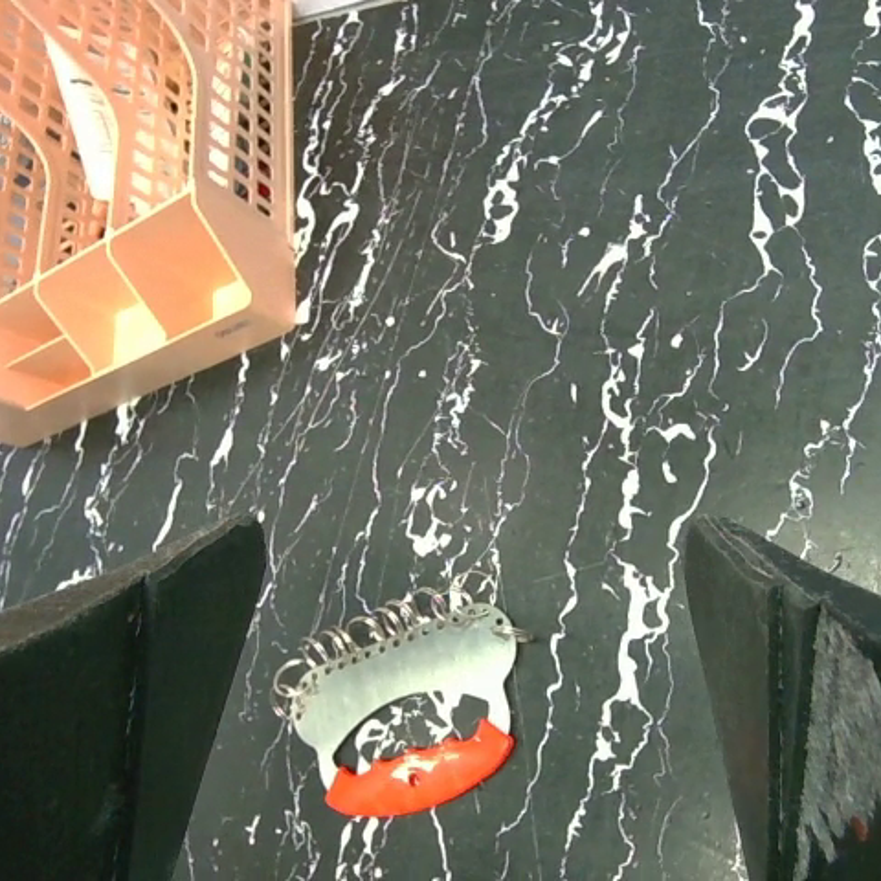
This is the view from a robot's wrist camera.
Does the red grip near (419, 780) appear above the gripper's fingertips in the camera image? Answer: No.
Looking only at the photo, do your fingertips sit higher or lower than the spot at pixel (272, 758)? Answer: Higher.
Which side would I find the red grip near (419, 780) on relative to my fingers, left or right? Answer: Left.
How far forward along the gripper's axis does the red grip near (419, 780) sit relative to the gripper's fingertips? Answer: 2.1cm.
